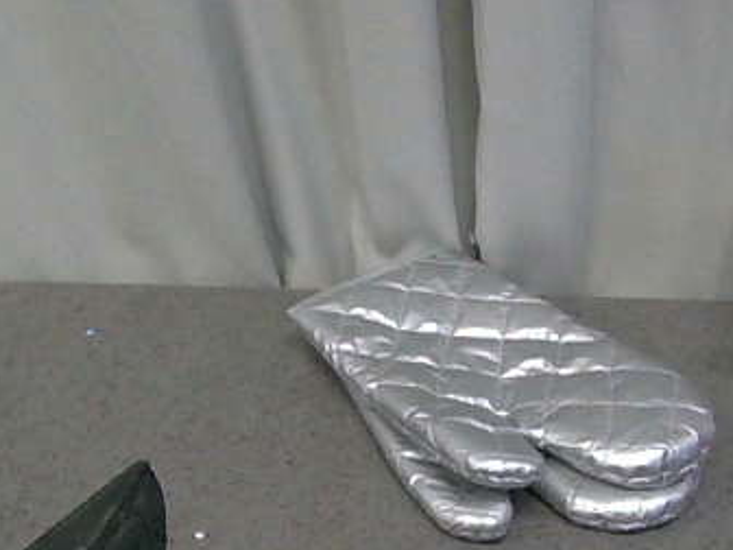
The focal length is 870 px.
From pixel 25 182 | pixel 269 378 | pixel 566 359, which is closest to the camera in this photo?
pixel 566 359

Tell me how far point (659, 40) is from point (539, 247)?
16.9cm

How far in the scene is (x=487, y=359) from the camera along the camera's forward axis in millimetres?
558

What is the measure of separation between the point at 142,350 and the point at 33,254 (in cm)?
14.6

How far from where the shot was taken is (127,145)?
0.649m

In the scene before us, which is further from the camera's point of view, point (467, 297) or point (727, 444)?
point (467, 297)

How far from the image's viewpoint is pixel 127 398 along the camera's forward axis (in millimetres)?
577

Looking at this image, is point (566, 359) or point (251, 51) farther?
point (251, 51)

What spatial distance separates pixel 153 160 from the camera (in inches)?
25.67

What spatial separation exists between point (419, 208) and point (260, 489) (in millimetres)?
249

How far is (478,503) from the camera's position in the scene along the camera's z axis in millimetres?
458

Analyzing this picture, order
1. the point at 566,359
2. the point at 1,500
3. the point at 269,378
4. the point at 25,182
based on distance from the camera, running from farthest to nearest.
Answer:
the point at 25,182 > the point at 269,378 > the point at 566,359 > the point at 1,500

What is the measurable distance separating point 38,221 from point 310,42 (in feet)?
0.840

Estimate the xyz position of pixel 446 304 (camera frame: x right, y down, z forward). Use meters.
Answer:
(0.056, 0.021, 0.604)

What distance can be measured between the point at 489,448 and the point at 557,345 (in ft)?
0.420

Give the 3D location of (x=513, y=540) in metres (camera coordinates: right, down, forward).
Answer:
(0.080, 0.144, 0.462)

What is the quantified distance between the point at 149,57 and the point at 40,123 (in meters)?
0.103

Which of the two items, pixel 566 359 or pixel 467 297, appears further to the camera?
pixel 467 297

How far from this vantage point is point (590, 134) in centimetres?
61.6

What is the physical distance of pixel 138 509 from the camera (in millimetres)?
91

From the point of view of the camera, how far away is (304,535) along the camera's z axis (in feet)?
1.539

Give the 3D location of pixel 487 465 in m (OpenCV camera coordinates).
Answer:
(0.063, 0.098, 0.441)

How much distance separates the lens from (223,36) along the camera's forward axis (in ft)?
1.997
